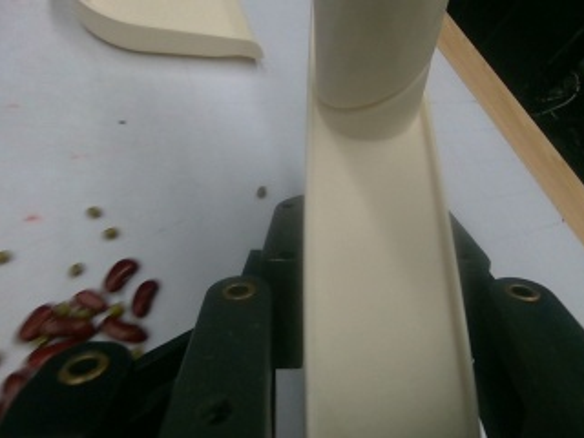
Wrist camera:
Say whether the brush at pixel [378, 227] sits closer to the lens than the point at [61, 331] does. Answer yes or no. yes
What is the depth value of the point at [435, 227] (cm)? That's 8 centimeters.
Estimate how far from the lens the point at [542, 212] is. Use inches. That's 11 inches.
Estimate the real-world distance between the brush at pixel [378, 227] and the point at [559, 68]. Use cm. approx 168 centimeters
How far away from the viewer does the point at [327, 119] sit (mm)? I'd say 95 millimeters.
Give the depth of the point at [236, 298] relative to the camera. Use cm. 7 centimeters, roughly.
